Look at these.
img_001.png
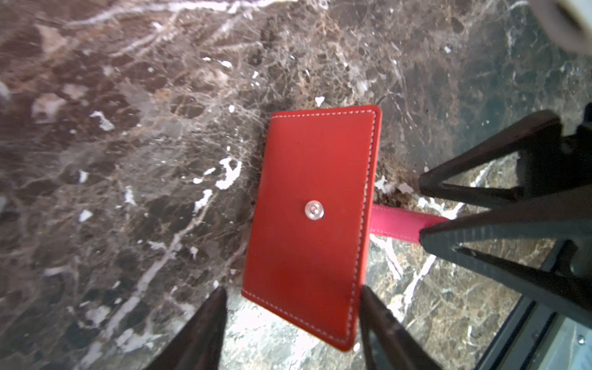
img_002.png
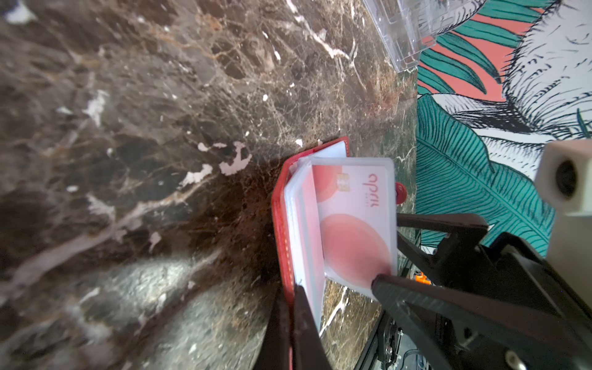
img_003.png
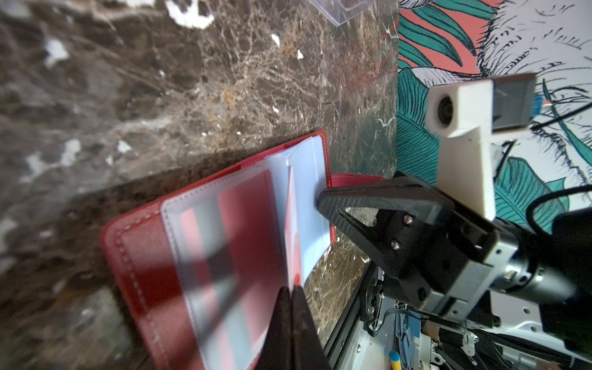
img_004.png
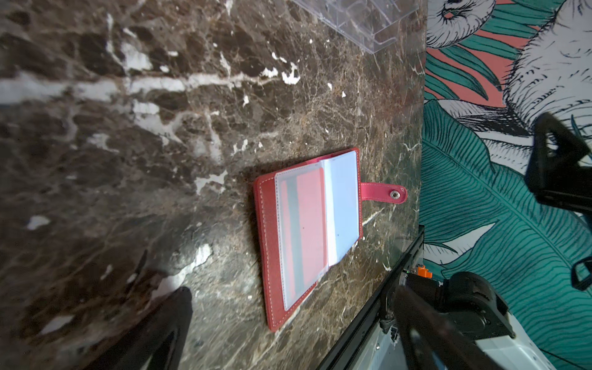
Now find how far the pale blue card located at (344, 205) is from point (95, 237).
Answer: Around 184 mm, point to point.
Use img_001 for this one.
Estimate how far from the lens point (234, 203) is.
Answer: Roughly 136 mm.
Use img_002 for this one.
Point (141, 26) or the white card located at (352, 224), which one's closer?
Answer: Going with point (141, 26).
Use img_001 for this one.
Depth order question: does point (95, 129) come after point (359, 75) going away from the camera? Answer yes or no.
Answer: No
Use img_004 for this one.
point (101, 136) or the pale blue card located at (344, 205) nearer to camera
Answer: Point (101, 136) is closest.
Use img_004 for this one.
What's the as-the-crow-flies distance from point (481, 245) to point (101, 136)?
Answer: They're about 788 mm apart.
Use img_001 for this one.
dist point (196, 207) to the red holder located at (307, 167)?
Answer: Best guess: 74 mm.
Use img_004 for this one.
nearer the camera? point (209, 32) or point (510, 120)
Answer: Point (209, 32).
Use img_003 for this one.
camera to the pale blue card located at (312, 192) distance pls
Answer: Roughly 160 mm from the viewpoint.
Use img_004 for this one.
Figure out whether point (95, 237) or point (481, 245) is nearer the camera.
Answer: Point (95, 237), it seems.
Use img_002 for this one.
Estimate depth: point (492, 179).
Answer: Its depth is about 508 mm.
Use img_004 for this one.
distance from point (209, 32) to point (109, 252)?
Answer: Roughly 105 mm.
